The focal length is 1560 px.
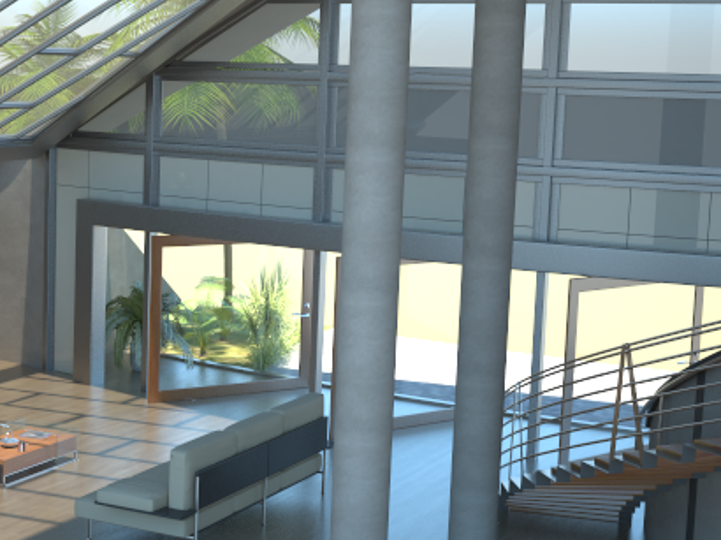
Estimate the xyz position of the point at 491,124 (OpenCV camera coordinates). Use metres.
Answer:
(0.98, -1.11, 12.03)

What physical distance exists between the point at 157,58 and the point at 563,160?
468cm

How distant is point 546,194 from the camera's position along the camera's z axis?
16.0 m

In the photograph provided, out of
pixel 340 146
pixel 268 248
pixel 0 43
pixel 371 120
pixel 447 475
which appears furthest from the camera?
pixel 268 248

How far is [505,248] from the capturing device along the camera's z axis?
1219 centimetres

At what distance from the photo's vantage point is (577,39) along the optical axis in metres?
15.8

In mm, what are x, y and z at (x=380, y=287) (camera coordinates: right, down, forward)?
(123, 112, 10046)

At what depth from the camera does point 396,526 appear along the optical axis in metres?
13.7

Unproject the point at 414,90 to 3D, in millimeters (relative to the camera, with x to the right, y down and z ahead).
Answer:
(550, -1882, 16572)

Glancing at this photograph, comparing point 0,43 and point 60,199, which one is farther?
point 60,199

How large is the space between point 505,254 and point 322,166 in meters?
5.23

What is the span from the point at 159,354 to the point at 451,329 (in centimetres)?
337

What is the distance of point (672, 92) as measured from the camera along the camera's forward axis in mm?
15493

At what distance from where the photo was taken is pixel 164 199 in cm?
1835

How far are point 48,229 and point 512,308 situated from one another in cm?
987

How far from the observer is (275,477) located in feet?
45.3

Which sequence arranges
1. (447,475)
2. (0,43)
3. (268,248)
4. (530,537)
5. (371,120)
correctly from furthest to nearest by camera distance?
(268,248) > (447,475) > (0,43) > (530,537) > (371,120)

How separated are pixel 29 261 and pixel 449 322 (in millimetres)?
5638

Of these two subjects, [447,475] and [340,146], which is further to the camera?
[340,146]

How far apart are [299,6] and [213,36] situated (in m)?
1.19

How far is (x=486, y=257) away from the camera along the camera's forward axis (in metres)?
12.2

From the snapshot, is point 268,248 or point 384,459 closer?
point 384,459

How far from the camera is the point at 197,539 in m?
13.0
